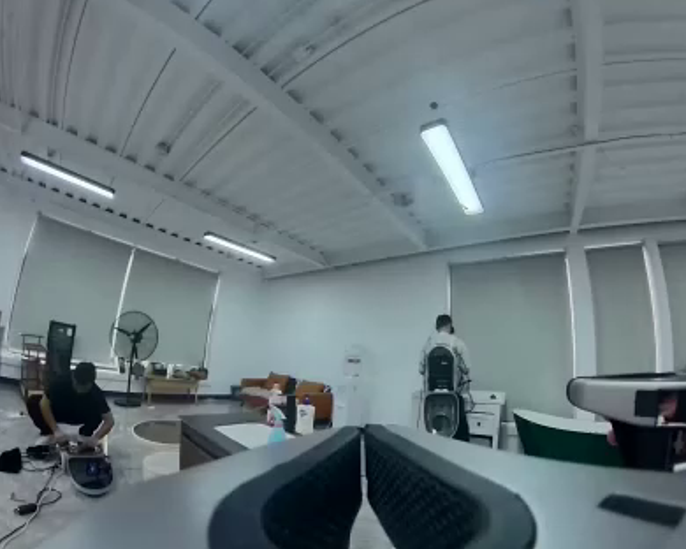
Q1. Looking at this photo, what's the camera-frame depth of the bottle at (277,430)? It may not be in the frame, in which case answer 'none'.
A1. 83 cm

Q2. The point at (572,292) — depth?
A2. 249 cm

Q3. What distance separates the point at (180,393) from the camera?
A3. 390 cm

